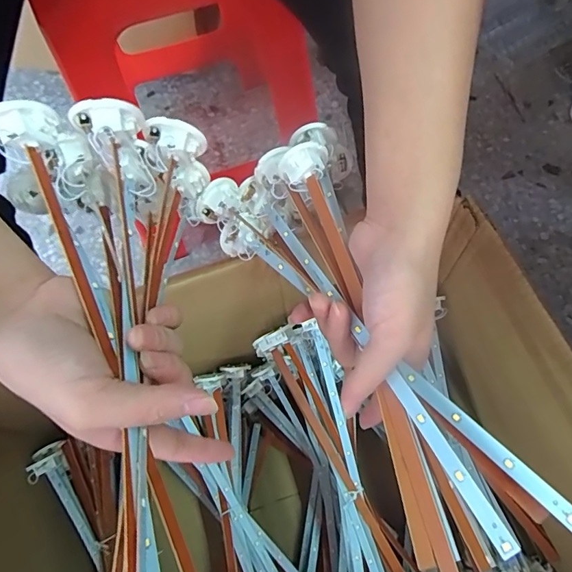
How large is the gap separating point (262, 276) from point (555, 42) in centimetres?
109.9

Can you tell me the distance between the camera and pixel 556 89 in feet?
3.159

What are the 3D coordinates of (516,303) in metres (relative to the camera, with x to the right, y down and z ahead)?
(0.198, 0.015, 0.362)

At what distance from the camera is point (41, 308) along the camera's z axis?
0.228 metres

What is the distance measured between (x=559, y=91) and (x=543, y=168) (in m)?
0.244

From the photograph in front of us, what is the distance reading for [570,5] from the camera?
40.50 inches

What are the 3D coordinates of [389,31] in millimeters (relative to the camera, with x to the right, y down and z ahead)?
(62, -152, 258)

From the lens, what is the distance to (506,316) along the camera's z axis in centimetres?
38.3

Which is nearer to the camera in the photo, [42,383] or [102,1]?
[42,383]

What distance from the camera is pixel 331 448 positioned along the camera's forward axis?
48.3 cm

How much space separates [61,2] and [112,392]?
42.6cm

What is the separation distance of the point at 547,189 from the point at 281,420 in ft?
2.288

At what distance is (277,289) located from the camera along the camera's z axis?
43.9 cm

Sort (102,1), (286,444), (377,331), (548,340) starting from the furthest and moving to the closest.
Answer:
(286,444)
(102,1)
(548,340)
(377,331)

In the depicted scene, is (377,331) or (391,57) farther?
(391,57)

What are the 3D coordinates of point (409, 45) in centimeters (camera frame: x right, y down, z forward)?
(7.2, -14.0, 25.0)

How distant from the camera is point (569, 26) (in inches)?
40.67

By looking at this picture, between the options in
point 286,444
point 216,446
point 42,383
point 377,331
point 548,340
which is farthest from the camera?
point 286,444

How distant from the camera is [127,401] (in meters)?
0.208

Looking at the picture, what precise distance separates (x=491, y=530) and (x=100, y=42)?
1.778 ft

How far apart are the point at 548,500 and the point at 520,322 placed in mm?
196

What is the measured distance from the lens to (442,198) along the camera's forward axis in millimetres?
240

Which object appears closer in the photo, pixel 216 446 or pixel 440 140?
pixel 440 140
